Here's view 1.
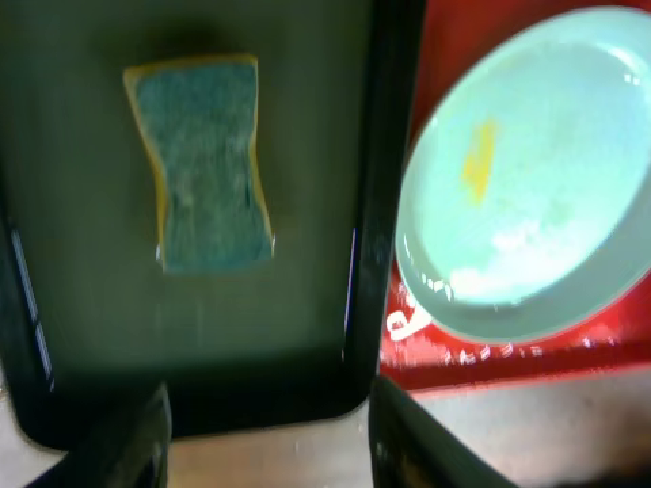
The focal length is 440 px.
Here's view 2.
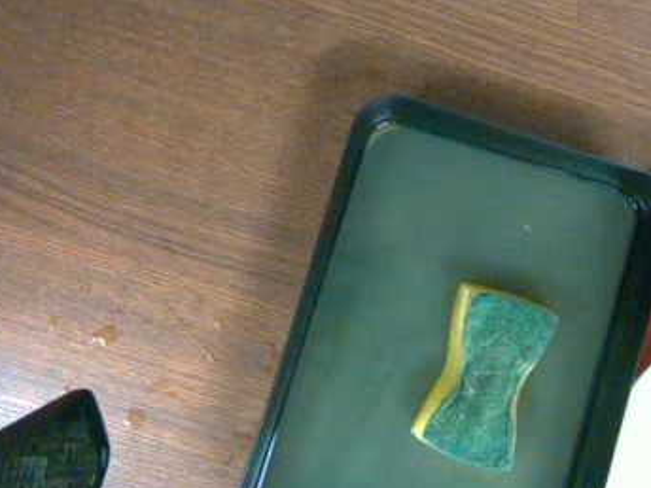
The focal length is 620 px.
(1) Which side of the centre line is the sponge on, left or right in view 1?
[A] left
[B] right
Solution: A
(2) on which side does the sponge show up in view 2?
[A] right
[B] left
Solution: A
